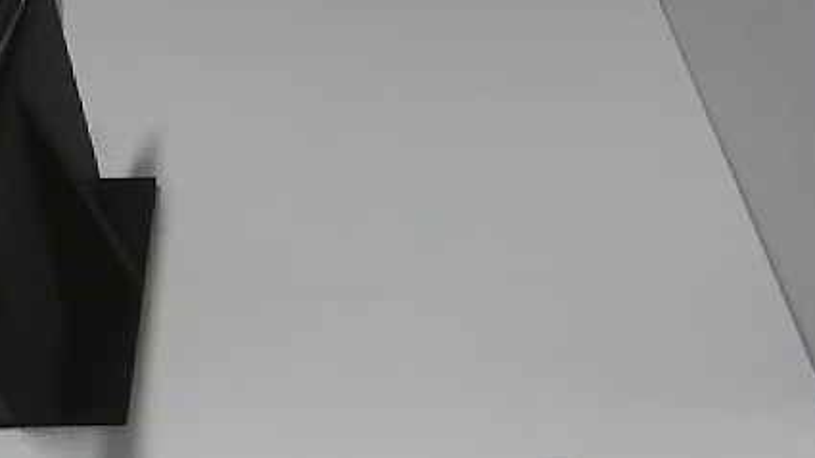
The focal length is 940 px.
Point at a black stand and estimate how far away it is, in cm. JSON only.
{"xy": [52, 257], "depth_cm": 40.8}
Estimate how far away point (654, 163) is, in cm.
50.3
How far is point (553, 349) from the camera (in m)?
0.432
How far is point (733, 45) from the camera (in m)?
0.506
